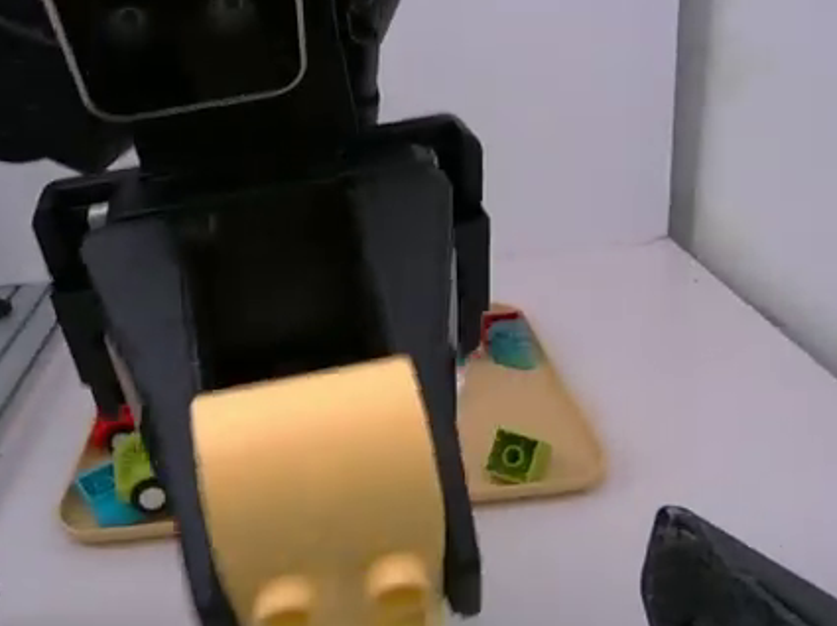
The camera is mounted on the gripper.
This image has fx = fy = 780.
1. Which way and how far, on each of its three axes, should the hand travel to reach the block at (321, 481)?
0.1 centimetres to the right, 0.2 centimetres up, 1.2 centimetres forward
